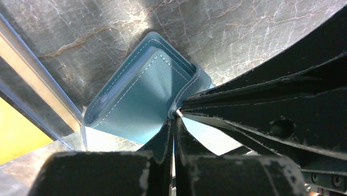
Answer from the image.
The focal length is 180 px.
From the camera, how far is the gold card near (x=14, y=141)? 10.7 centimetres.
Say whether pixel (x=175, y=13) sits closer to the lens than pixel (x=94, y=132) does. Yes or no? Yes.
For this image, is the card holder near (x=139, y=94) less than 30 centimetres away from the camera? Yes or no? Yes.
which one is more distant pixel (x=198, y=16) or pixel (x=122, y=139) Pixel (x=122, y=139).
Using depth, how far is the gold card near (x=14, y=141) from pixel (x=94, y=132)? 4.8 centimetres.
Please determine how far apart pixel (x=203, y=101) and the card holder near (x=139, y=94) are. 4.3 centimetres.
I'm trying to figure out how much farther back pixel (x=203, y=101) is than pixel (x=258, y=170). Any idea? 8.4 centimetres.
